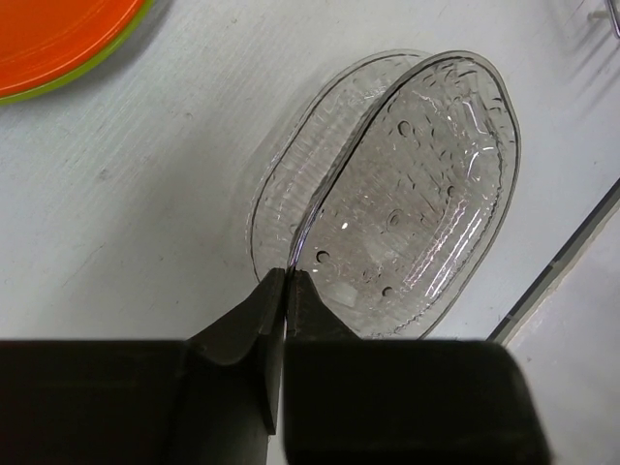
The camera is separated from pixel [464, 117] by 16.6 cm.
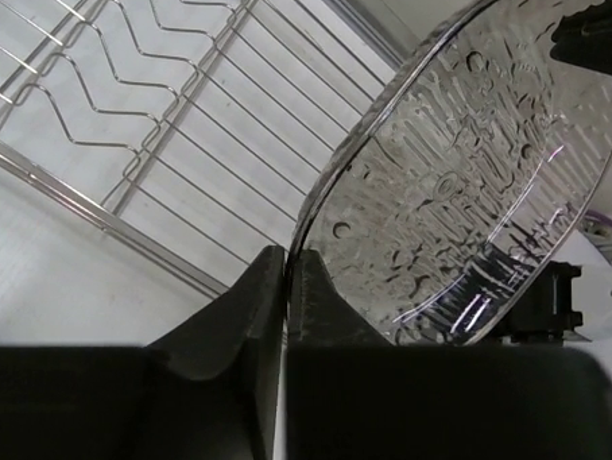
The camera is separated from pixel [229, 254] by 46.7 cm.
